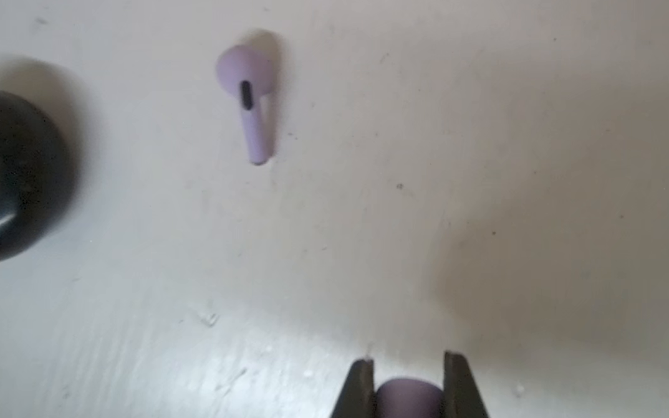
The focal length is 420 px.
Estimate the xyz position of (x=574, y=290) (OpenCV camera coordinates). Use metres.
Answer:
(0.070, 0.022, 0.117)

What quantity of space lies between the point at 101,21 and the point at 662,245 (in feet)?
0.60

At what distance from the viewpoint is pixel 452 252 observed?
0.12 m

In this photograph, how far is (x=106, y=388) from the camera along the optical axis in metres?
0.15

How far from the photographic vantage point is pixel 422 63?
12.1 centimetres

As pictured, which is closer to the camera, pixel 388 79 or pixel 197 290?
pixel 388 79

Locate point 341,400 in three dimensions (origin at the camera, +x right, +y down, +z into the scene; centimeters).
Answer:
(0.2, 3.3, 8.5)

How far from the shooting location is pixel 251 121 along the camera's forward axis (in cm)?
12.4

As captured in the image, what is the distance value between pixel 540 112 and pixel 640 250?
0.05 m

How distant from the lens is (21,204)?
0.451 feet

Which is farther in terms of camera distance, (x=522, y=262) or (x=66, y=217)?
(x=66, y=217)

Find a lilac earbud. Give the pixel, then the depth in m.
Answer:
(409, 405), 0.095 m

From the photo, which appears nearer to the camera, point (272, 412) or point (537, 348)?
point (537, 348)

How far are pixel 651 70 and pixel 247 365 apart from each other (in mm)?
147

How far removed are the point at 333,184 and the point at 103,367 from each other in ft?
0.30

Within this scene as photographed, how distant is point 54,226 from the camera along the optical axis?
154 mm

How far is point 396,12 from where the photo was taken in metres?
0.12

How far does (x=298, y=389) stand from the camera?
14.0 centimetres
